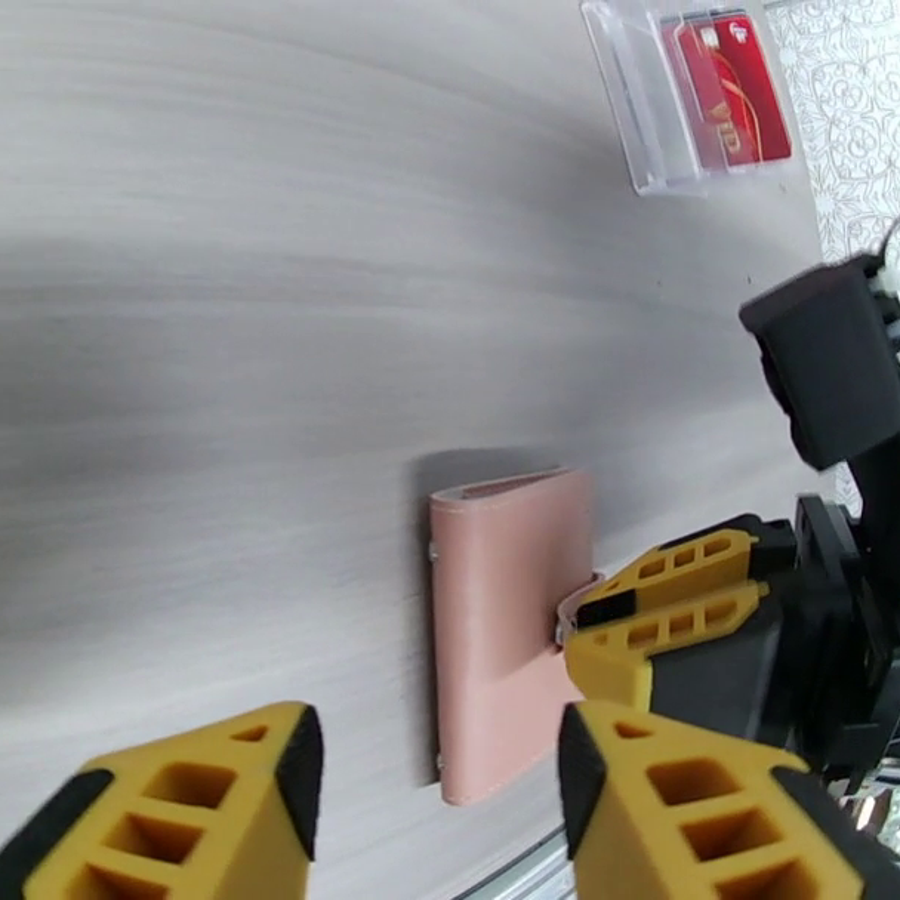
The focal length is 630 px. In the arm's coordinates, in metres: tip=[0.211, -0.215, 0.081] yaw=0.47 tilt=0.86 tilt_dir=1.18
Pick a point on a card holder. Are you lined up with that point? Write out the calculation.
Card holder: pixel (509, 620)
Spot straight below the gripper: (227, 640)
Gap right in the image ≈ 0.084 m
Gap up in the image ≈ -0.005 m, ignoring height (the point only appears above the landing spot because of the viewpoint)
Image right, in the arm's axes = (cos(yaw), sin(yaw)) = (cos(0.47), sin(0.47)) = (0.892, 0.453)
Image up, in the arm's axes = (-sin(yaw), cos(yaw)) = (-0.453, 0.892)
Move = gap right · image right + gap up · image up = 0.084 · (0.892, 0.453) + (-0.005) · (-0.453, 0.892) = (0.077, 0.034) m
New position = tip + move = (0.211, -0.215) + (0.077, 0.034) = (0.288, -0.181) m
Distance to move = √(0.077² + 0.034²) = 0.084 m
Lined up (within 0.02 m)? 0.084 ≥ 0.02, so no
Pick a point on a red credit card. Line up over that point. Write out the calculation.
Red credit card: pixel (731, 92)
Spot straight below the gripper: (227, 640)
Gap right in the image ≈ 0.227 m
Gap up in the image ≈ 0.240 m
Image right, in the arm's axes = (cos(yaw), sin(yaw)) = (cos(0.47), sin(0.47)) = (0.892, 0.453)
Image up, in the arm's axes = (-sin(yaw), cos(yaw)) = (-0.453, 0.892)
Move = gap right · image right + gap up · image up = 0.227 · (0.892, 0.453) + 0.240 · (-0.453, 0.892) = (0.094, 0.317) m
New position = tip + move = (0.211, -0.215) + (0.094, 0.317) = (0.305, 0.102) m
Distance to move = √(0.094² + 0.317²) = 0.331 m
Already lined up (within 0.02 m)? 0.331 ≥ 0.02, so no
